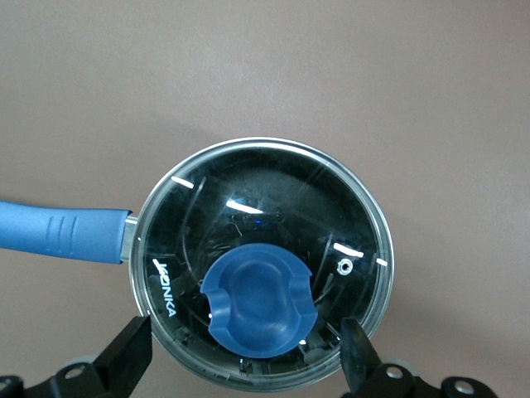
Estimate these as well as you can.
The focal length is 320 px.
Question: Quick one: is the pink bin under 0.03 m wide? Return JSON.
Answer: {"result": null}

Question: I need the width of the blue knob. In metres, please. Return JSON.
Answer: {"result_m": 0.054}

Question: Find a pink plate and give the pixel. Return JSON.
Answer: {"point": null}

